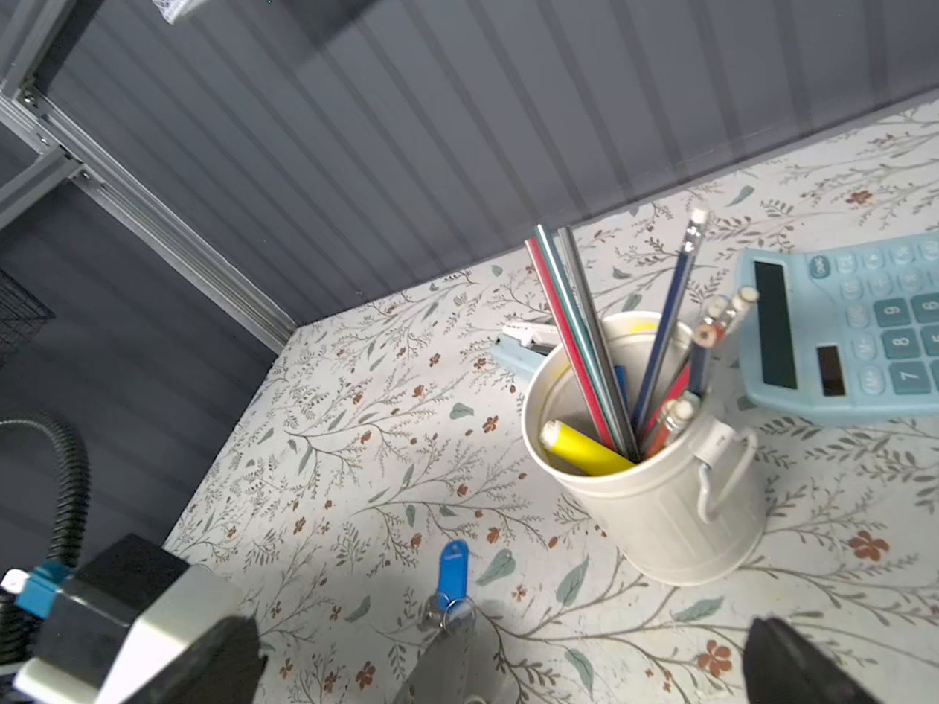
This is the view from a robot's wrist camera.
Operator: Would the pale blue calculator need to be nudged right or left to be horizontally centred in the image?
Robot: Left.
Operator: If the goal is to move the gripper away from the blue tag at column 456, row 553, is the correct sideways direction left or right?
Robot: Right.
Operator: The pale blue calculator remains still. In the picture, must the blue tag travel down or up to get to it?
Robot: Up.
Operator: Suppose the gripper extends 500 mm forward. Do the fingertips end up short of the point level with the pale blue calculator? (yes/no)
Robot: No.
